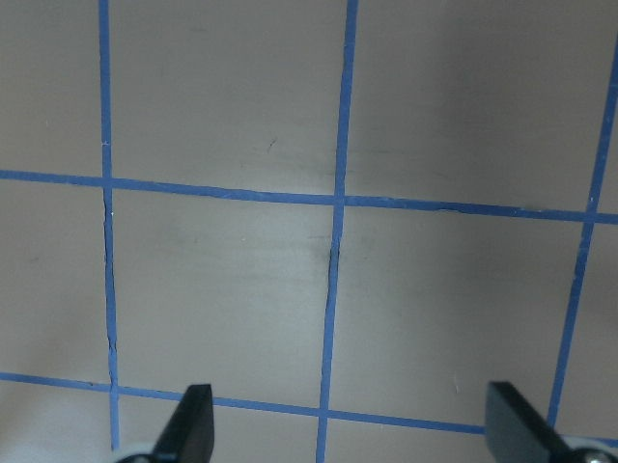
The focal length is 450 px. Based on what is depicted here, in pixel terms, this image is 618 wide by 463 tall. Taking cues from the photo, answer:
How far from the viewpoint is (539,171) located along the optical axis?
0.423 meters

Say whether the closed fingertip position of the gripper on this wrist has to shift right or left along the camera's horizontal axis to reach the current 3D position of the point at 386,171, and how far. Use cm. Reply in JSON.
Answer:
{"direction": "right", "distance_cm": 6.0}

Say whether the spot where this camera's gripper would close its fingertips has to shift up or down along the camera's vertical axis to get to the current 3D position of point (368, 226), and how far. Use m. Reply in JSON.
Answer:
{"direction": "up", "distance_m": 0.063}

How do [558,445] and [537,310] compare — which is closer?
[558,445]

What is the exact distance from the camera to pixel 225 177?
0.452 m

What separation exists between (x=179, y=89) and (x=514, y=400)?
1.343 ft

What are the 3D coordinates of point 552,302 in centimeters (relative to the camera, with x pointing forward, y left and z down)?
(44.7, -24.0, 7.2)

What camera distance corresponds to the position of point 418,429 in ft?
1.599

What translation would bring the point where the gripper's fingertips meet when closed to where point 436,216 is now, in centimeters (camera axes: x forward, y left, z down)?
(28.0, -11.0, -7.3)

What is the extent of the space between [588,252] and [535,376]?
13.9 cm

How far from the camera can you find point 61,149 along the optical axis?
462 millimetres

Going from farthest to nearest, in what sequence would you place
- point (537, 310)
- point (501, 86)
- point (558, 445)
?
point (537, 310) → point (501, 86) → point (558, 445)

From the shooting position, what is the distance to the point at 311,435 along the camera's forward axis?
50.1 centimetres

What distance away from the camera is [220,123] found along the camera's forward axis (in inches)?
17.40

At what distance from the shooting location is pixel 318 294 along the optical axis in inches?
18.40

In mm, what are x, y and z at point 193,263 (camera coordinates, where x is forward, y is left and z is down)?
(473, 127, 35)

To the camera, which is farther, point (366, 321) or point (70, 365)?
point (70, 365)

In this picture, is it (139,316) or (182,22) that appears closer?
(182,22)

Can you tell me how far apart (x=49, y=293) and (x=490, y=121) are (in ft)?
1.628

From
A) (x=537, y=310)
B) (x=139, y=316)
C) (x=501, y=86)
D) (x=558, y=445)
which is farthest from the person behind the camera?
(x=139, y=316)

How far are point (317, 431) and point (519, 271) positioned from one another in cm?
27.8

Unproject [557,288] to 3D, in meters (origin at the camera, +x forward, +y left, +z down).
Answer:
(0.443, -0.243, 0.058)

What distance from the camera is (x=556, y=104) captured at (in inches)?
16.16

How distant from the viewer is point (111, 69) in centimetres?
44.1

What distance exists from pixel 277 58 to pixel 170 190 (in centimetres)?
17.1

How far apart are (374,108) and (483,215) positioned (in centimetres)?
14.9

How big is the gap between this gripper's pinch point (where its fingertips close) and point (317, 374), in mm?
339
